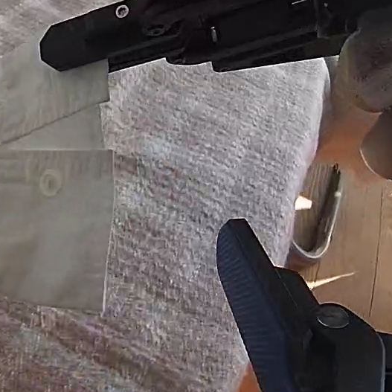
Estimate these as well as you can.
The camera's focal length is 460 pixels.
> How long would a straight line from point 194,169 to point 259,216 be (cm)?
approx 4.7cm
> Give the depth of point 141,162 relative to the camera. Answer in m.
That's 0.261m.
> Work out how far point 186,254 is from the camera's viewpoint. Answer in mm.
It's roughly 233mm from the lens.
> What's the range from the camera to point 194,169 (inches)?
It's about 10.4in away.
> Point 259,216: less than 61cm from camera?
yep
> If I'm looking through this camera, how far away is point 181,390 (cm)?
Its depth is about 18.7cm.
